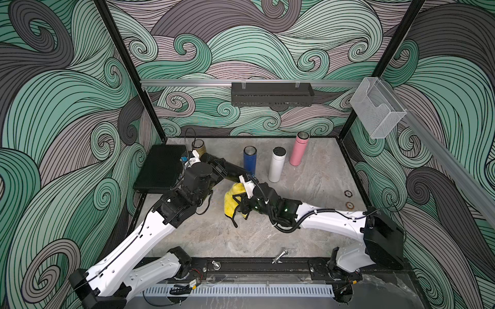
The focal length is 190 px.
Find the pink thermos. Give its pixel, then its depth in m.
(298, 149), 0.997 m
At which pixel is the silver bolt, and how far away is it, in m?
(285, 252), 0.771 m
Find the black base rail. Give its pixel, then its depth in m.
(204, 270), 0.743 m
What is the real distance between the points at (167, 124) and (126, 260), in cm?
93.9
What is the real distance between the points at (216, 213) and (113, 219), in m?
0.44
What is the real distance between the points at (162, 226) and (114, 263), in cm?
11.4
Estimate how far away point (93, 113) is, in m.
0.70
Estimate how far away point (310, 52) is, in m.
0.88
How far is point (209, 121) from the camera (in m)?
1.21
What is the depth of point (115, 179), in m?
0.82
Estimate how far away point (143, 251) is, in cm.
42.9
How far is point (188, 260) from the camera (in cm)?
65.9
